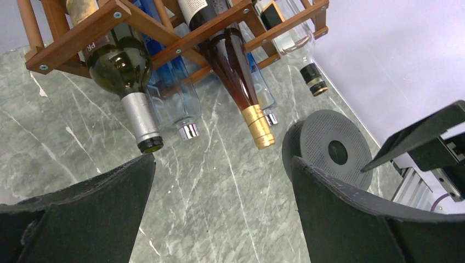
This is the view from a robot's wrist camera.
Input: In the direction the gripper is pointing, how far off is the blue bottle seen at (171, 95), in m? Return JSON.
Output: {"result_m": 0.201}
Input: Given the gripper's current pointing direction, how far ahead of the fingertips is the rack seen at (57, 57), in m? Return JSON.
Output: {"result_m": 0.134}
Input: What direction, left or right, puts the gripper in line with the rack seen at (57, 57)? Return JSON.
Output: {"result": "left"}
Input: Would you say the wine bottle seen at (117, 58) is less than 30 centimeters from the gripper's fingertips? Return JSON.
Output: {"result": true}
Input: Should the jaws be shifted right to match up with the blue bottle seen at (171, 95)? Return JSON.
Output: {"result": false}
